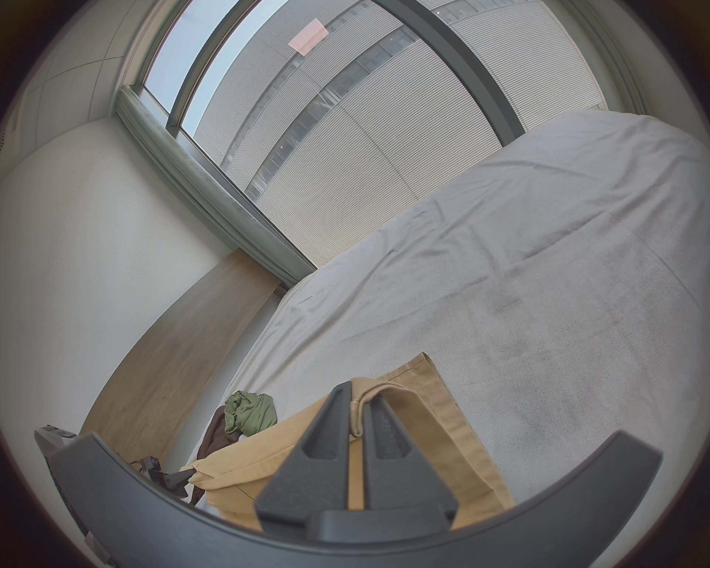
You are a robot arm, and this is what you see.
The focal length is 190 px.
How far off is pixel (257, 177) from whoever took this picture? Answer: 41.3 inches.
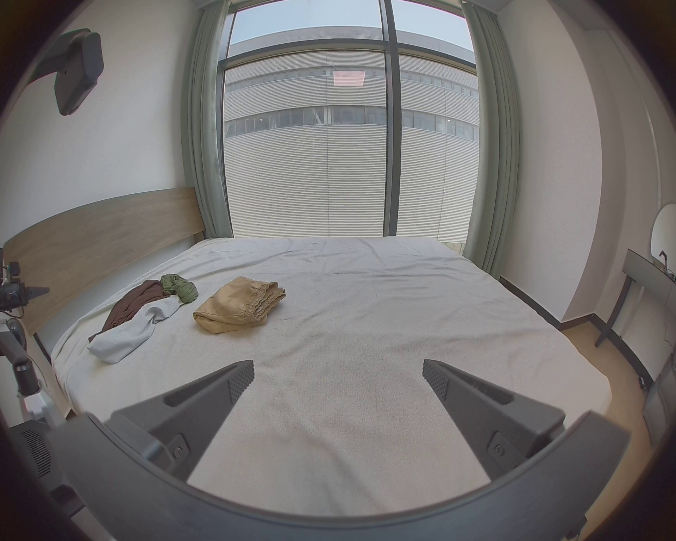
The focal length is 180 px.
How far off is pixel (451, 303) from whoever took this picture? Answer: 22.0 inches.
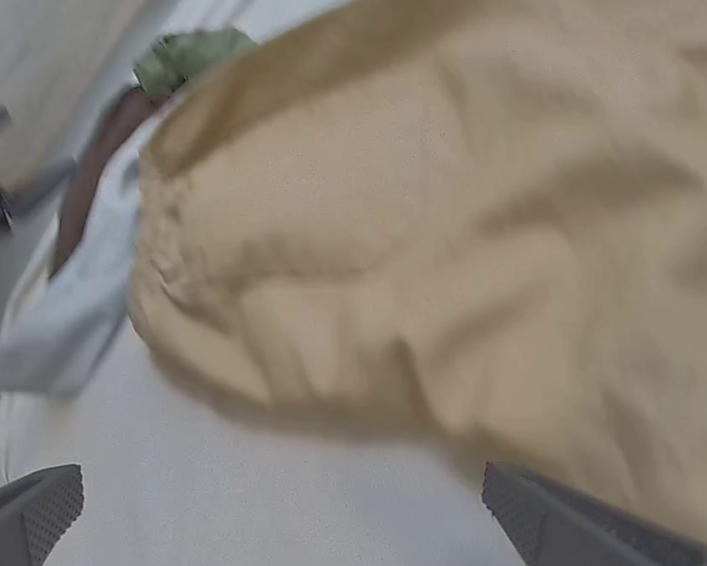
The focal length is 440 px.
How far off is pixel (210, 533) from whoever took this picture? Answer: 7.6 inches.
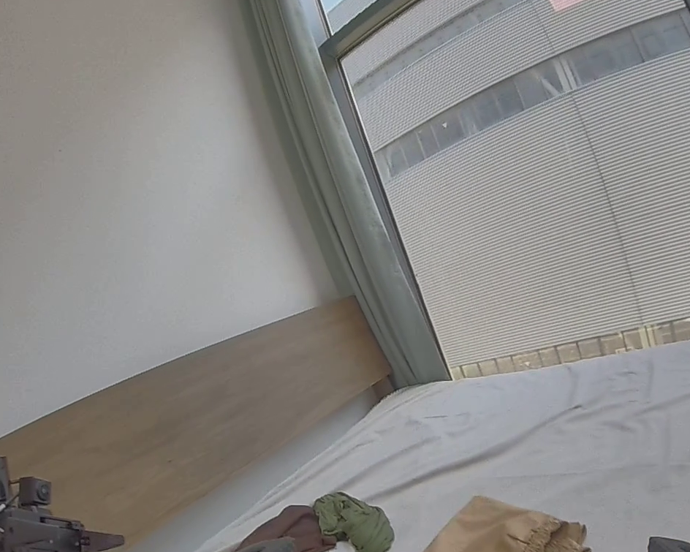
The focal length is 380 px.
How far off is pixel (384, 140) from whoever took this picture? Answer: 68.0 inches.
